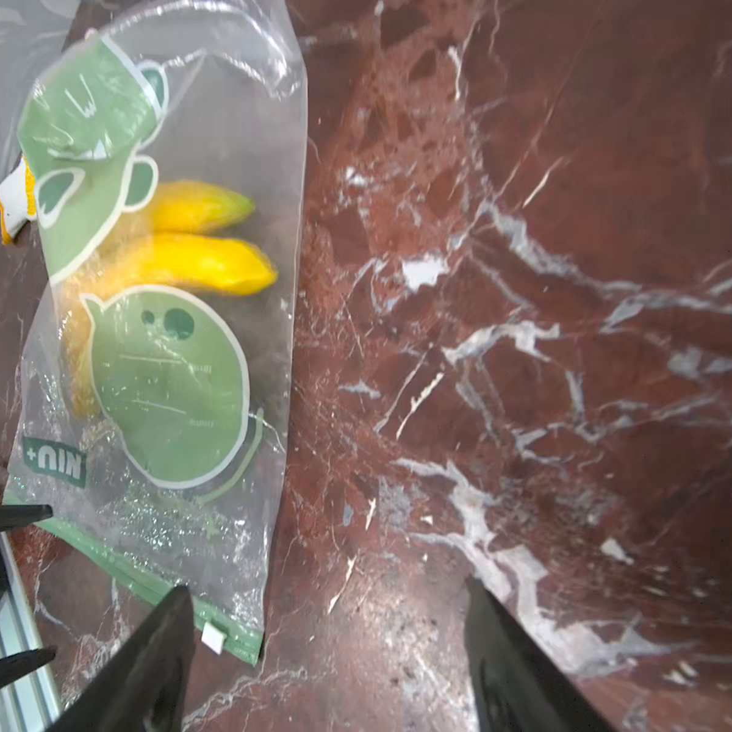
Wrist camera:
- Suppose a sheet of paper hides the photo's right half. Would most of the bag seen at (162, 130) be hidden?
= no
- If the gripper moved right, as seen from its wrist camera, would that carry it toward the green zip strip seen at (146, 583)?
= no
